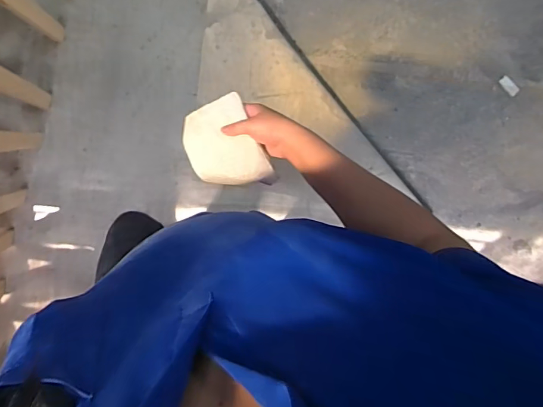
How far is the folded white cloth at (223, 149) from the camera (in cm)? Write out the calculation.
Edges: (226, 93), (269, 183)
Real span ~ 15.4 cm
Apparent span = sqrt((269 - 226)**2 + (183 - 93)**2) = 100 px
Focal length ~ 410 px
Distance = focal length * real span / apparent span = 410 * 15.4 / 100 = 63.1 cm
